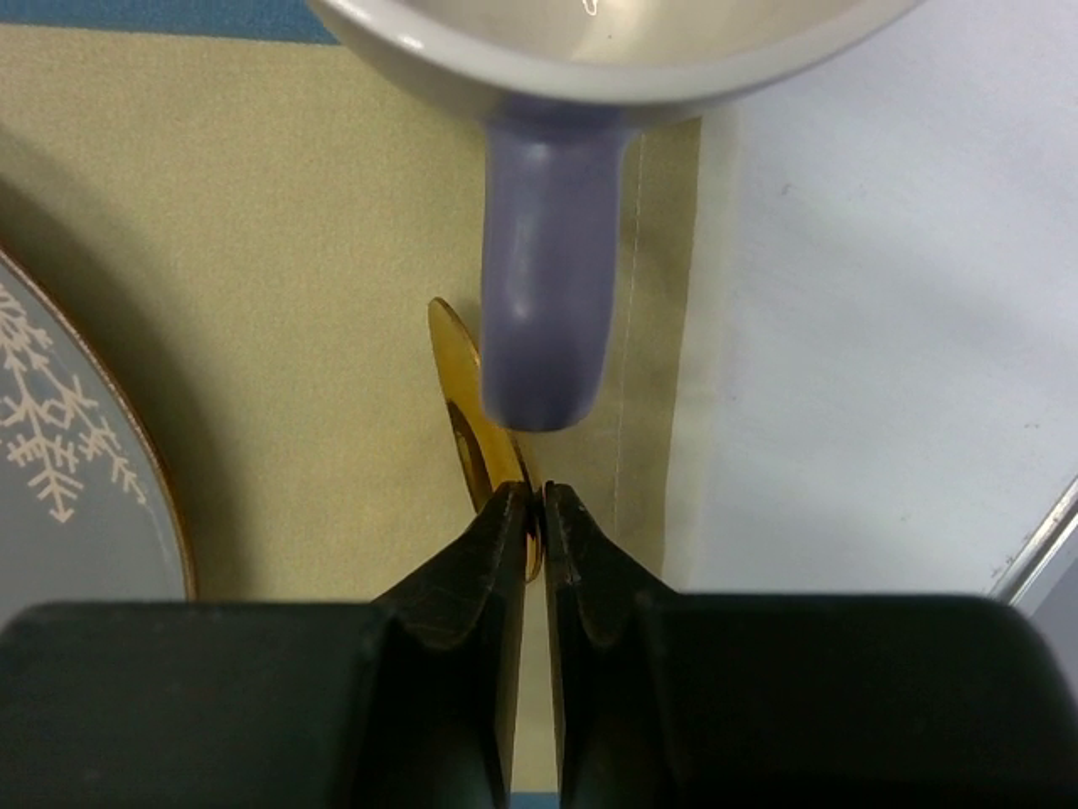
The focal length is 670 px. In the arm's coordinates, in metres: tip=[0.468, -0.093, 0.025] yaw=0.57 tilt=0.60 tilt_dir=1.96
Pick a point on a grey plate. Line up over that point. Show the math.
Grey plate: pixel (88, 514)
Going straight down, the gripper lands at: (533, 495)
Gap right in the picture ≈ -0.100 m
Gap up in the picture ≈ -0.002 m
Picture right, in the arm's axes = (cos(yaw), sin(yaw)) = (cos(0.57), sin(0.57)) = (0.842, 0.540)
Picture up, in the arm's axes = (-sin(yaw), cos(yaw)) = (-0.540, 0.842)
Move = gap right · picture right + gap up · picture up = -0.100 · (0.842, 0.540) + (-0.002) · (-0.540, 0.842) = (-0.083, -0.056) m
Target = tip + move = (0.468, -0.093) + (-0.083, -0.056) = (0.385, -0.149) m
Length of the move = √((-0.083)² + (-0.056)²) = 0.100 m
Lined up already (within 0.02 m)? 0.100 ≥ 0.02, so no
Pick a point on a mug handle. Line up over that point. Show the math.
Mug handle: pixel (551, 177)
Going straight down, the gripper lands at: (533, 495)
Gap right in the picture ≈ -0.004 m
Gap up in the picture ≈ 0.063 m
Picture right, in the arm's axes = (cos(yaw), sin(yaw)) = (cos(0.57), sin(0.57)) = (0.842, 0.540)
Picture up, in the arm's axes = (-sin(yaw), cos(yaw)) = (-0.540, 0.842)
Move = gap right · picture right + gap up · picture up = -0.004 · (0.842, 0.540) + 0.063 · (-0.540, 0.842) = (-0.037, 0.051) m
Target = tip + move = (0.468, -0.093) + (-0.037, 0.051) = (0.431, -0.042) m
Length of the move = √((-0.037)² + 0.051²) = 0.063 m
Lined up already (within 0.02 m)? 0.063 ≥ 0.02, so no
